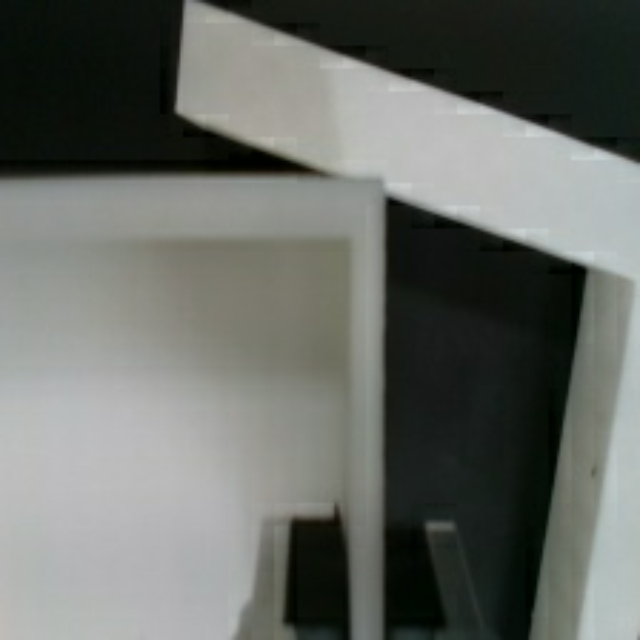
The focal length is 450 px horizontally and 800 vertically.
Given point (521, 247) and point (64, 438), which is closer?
point (64, 438)

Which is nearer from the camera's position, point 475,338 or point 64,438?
point 64,438

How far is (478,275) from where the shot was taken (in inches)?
6.90

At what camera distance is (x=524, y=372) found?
177 millimetres

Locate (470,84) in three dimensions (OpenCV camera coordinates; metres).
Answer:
(0.054, -0.048, 0.169)

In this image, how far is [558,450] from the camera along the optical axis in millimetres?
179

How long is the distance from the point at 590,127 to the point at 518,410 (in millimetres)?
65

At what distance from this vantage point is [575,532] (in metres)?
0.16

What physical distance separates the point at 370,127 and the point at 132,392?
86 millimetres

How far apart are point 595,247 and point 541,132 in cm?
2.7

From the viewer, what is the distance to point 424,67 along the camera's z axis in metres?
0.17

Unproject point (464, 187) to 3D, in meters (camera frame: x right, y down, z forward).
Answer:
(0.044, -0.023, 0.142)

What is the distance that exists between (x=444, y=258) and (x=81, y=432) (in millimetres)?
130

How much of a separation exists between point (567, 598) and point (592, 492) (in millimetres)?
25

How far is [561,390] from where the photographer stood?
0.580 feet

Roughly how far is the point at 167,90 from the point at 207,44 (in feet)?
0.12

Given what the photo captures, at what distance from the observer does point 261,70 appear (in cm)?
14.3

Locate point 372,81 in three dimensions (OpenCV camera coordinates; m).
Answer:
(0.015, -0.041, 0.141)

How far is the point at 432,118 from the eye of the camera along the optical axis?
14.1 centimetres

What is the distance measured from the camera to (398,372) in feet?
0.59

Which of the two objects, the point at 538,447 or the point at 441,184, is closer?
the point at 441,184
